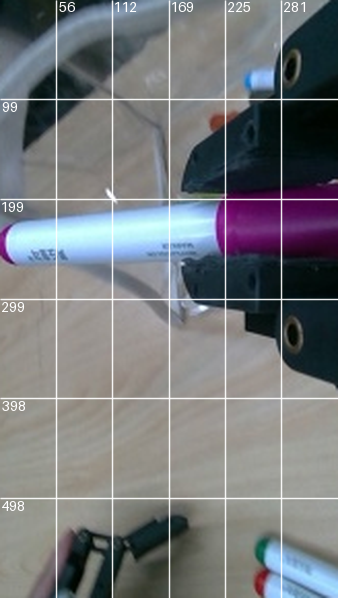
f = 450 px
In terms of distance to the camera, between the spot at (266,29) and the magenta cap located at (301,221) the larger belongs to the spot at (266,29).
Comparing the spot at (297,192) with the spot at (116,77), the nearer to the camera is the spot at (297,192).
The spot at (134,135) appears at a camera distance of 45 cm.
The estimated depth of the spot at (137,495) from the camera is 35 cm.
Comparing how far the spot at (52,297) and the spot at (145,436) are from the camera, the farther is the spot at (52,297).
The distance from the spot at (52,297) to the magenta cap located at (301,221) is 42 cm.
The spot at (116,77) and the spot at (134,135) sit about 10 cm from each other.
